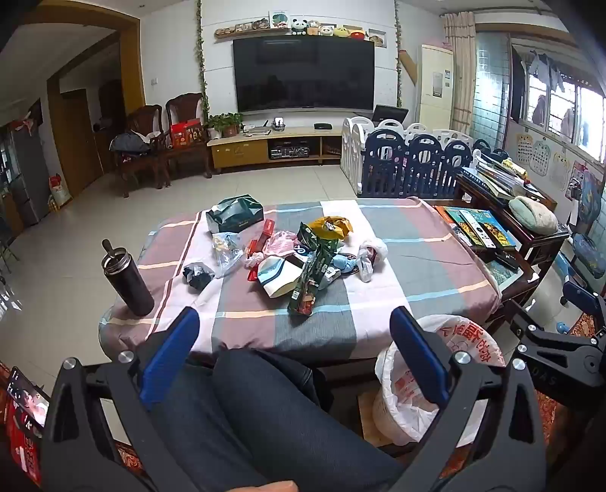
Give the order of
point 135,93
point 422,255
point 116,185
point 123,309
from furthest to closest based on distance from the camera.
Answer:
point 116,185 → point 135,93 → point 422,255 → point 123,309

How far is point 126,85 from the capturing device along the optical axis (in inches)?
71.25

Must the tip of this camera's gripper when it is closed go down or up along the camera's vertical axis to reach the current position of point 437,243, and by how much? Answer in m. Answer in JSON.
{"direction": "up", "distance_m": 0.035}

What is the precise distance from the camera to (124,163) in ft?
6.866

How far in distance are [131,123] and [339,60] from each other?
8.836 feet

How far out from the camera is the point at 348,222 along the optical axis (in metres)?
0.646

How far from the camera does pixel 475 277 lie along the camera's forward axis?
46.7 centimetres

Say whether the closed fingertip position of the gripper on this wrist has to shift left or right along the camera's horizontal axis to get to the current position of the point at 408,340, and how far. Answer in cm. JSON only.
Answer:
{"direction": "right", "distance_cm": 5.5}

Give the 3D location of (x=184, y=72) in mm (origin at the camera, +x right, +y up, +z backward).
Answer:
(-1309, 2061, -2009)

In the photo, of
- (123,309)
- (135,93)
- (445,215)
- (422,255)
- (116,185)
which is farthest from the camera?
(116,185)

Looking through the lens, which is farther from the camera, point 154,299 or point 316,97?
point 316,97

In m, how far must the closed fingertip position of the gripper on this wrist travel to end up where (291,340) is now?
0.298

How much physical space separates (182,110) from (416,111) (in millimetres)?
2924

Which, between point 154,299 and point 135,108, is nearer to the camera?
point 154,299

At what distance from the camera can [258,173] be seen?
2.466 m

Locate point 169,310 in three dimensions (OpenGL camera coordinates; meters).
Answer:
(-0.271, -0.148, -0.446)

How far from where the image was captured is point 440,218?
66.8 cm

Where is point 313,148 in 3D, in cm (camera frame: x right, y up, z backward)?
(22.1, 104.8, -241.5)

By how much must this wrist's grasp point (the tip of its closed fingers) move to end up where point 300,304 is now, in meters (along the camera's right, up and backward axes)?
(0.014, -0.082, -0.298)

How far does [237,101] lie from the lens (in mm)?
2298

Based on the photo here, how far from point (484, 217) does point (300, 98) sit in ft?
7.933

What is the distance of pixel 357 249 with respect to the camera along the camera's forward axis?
59.0cm

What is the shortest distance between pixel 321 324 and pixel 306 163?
7.949ft

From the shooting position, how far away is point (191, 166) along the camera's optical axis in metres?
2.628

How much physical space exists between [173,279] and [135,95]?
2906 millimetres

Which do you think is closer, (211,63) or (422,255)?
(422,255)

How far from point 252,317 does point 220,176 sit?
2367mm
